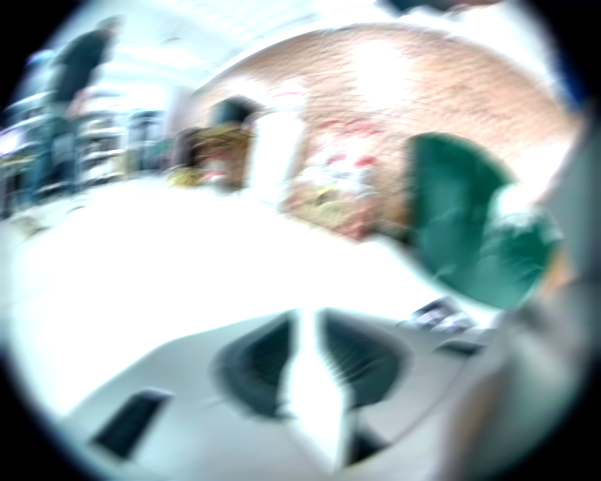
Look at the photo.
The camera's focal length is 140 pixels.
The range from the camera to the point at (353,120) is 1020mm.
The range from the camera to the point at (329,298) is 392mm.
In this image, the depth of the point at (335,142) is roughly 961mm.
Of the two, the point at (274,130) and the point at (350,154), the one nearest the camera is the point at (350,154).
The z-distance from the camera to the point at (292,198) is 1036mm.
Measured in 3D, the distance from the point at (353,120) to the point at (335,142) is 381mm.
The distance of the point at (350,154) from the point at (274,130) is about 689mm.
